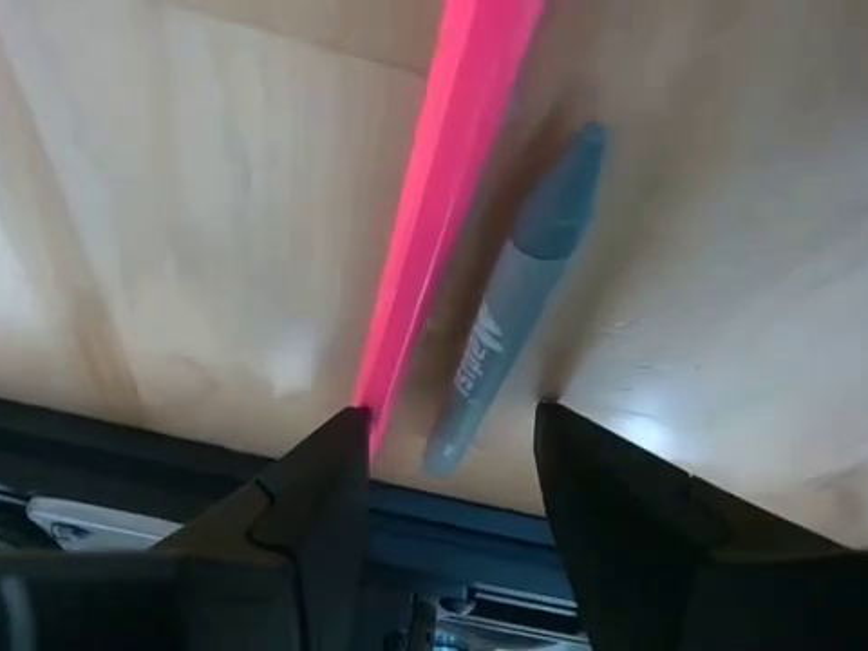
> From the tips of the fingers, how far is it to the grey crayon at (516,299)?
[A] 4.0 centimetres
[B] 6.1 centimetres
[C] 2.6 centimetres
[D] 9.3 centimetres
A
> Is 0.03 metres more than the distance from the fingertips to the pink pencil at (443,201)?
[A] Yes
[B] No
B
